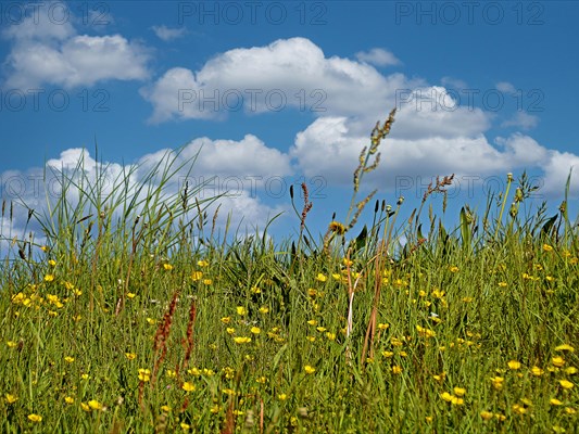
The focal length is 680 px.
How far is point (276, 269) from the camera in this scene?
4550 millimetres

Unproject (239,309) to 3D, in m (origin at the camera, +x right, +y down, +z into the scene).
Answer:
(-0.24, 0.45, 3.27)

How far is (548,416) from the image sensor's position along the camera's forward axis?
90.2 inches

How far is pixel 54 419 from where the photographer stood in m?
2.46

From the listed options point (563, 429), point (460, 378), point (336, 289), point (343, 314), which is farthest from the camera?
point (336, 289)

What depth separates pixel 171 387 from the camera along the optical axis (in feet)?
8.66

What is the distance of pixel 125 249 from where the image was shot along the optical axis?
501 centimetres

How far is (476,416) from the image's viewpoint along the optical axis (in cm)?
237

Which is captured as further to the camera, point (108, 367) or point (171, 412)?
point (108, 367)

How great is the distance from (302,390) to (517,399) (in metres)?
0.77

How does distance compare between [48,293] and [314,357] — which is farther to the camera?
[48,293]

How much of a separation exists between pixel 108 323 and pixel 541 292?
2377 mm

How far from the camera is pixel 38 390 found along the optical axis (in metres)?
2.73

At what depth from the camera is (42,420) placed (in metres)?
2.52

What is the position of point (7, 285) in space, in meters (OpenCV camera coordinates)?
(-2.07, 0.51, 4.99)

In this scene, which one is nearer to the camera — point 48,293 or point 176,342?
point 176,342

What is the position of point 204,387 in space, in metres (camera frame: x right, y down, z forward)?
(-0.34, 0.69, 2.73)

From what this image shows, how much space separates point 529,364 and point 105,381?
179 cm

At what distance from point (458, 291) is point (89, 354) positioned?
2.03 m

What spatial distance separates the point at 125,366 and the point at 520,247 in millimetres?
2796

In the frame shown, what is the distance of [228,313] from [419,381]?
1.94 meters

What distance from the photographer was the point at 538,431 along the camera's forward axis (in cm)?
225

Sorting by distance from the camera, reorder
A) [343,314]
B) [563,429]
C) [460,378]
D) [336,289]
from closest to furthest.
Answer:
1. [563,429]
2. [460,378]
3. [343,314]
4. [336,289]
